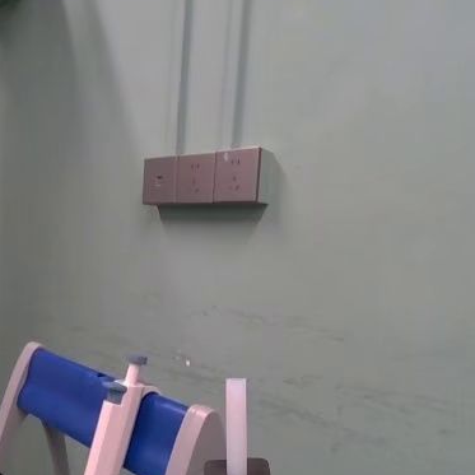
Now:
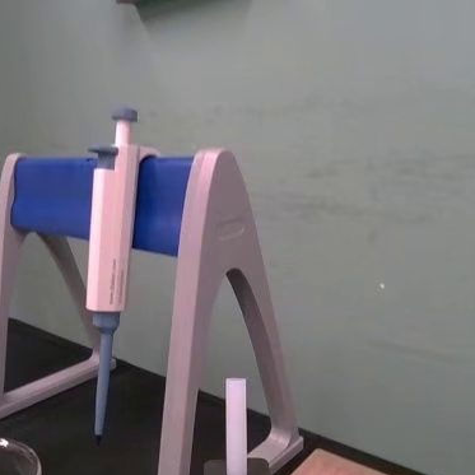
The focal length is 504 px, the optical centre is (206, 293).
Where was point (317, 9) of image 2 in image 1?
[306, 250]
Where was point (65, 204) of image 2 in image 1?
[70, 405]
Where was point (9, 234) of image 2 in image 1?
[13, 412]
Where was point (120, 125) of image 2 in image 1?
[131, 367]
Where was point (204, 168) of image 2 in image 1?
[194, 423]
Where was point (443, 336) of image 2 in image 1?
out of view
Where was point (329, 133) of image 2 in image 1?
[306, 349]
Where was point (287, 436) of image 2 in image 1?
out of view
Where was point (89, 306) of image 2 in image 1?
out of view
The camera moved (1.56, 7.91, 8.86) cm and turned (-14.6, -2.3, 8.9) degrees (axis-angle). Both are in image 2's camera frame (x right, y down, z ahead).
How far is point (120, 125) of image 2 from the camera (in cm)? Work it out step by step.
Same point in image 1: (131, 367)
Lens distortion: small
With the camera's turn undone = (131, 367) rotated by (14.6, 2.3, -8.9) degrees = (154, 247)
Parallax in y = 247 - 125 = 122 px
Pixels from centre = 247 - 293 = -46 px
Depth = (focal length × move down - pixels from centre × move ahead) / parallax = (504 × 7.91 - (-46) × 8.86) / 122 = (3986.64 - (-407.56)) / 122 = 4394.2 / 122 = 36.0 cm
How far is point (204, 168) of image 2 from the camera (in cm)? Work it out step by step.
Same point in image 1: (194, 423)
Lens distortion: small
With the camera's turn undone = (194, 423) rotated by (14.6, 2.3, -8.9) degrees = (224, 291)
Parallax in y = 291 - 168 = 123 px
Pixels from centre = 291 - 293 = -2 px
Depth = (focal length × move down - pixels from centre × move ahead) / parallax = (504 × 7.91 - (-2) × 8.86) / 123 = (3986.64 - (-17.72)) / 123 = 4004.36 / 123 = 32.6 cm
